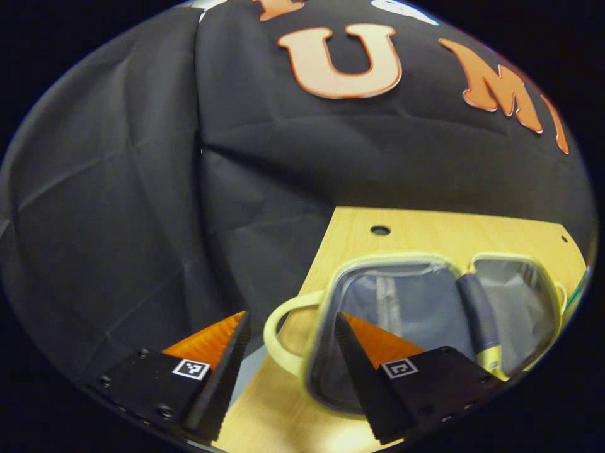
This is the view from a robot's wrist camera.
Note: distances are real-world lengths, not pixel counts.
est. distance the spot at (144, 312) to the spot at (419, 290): 72.6 centimeters
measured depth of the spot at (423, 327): 20.0 centimeters
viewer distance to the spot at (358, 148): 53.2 centimeters
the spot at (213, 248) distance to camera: 70.8 centimeters
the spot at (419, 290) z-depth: 26.0 centimeters
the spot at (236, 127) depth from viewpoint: 54.3 centimeters
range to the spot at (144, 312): 43.2 centimeters
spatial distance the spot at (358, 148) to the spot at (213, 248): 63.9 centimeters
